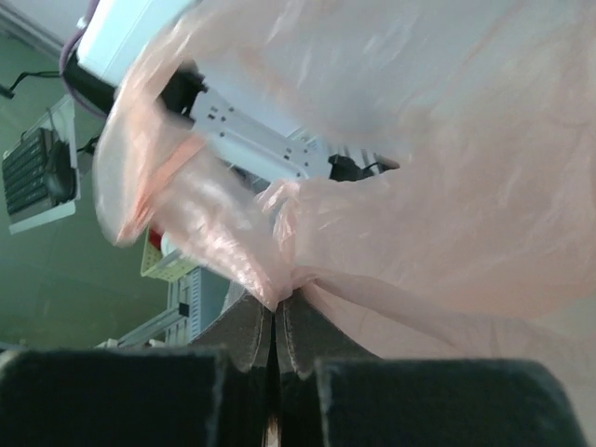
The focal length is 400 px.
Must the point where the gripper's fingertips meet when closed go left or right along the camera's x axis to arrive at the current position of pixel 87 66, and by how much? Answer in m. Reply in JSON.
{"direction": "left", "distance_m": 0.185}

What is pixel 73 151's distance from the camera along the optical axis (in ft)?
2.055

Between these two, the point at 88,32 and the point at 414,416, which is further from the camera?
the point at 88,32

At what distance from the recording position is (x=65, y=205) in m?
0.648

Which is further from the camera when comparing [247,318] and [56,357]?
[247,318]

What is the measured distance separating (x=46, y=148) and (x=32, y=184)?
0.094m

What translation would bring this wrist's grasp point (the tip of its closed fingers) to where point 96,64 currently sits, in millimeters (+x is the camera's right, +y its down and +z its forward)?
(-174, -161, 204)

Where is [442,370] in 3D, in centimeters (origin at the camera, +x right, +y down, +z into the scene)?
(1.2, 1.2, 3.3)

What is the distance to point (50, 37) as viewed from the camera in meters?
0.647

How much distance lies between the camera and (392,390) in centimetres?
3.1

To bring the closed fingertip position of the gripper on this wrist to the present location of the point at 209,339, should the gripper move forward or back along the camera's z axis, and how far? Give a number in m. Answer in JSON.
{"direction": "back", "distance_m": 0.070}

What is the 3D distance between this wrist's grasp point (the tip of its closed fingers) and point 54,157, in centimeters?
62.5

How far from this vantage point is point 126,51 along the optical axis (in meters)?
0.333

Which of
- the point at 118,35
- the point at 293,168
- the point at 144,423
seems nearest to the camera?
the point at 144,423

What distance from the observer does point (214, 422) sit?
0.031 meters

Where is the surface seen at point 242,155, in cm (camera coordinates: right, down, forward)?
(-6.7, -8.1, 48.2)

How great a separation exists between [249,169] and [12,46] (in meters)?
0.518

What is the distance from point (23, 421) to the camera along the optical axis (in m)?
0.028

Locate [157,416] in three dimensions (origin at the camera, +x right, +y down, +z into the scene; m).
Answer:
(-0.010, 0.014, 0.029)

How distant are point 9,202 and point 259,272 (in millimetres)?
998

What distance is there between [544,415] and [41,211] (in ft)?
2.797

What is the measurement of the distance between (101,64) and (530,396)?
16.03 inches

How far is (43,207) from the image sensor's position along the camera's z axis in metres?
0.708

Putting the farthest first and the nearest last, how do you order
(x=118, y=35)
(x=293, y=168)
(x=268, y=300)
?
(x=293, y=168) → (x=118, y=35) → (x=268, y=300)

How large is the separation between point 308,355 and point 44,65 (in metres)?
0.843

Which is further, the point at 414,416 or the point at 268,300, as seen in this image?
the point at 268,300

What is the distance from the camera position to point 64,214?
66.2cm
